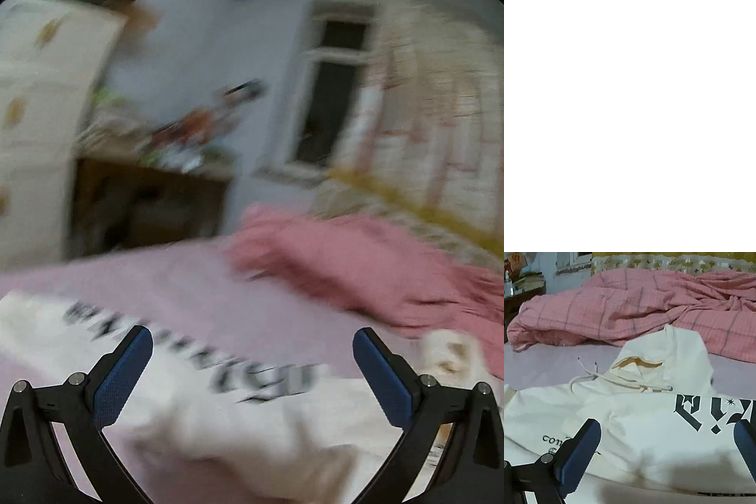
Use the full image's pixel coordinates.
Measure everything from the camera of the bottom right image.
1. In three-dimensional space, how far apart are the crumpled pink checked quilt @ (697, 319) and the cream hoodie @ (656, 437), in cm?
39.3cm
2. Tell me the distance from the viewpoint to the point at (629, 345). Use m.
0.469m
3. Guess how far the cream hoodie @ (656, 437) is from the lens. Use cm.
25.5cm
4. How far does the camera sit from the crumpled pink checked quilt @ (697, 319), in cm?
49.7cm
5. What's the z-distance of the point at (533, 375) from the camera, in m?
0.455m
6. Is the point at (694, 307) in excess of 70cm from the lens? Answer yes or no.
no
